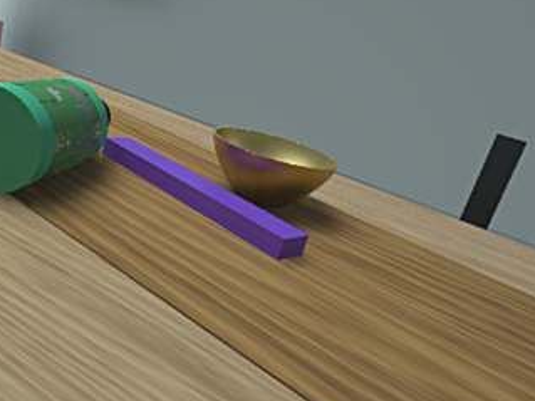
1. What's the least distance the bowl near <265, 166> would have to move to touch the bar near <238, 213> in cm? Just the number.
1.9
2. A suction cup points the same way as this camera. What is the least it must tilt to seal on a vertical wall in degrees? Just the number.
16
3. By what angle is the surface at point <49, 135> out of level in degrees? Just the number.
71
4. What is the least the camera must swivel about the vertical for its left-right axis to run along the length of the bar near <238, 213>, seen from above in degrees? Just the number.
40
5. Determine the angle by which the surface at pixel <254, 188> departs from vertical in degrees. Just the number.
41
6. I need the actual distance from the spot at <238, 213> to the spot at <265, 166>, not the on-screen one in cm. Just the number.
5.4
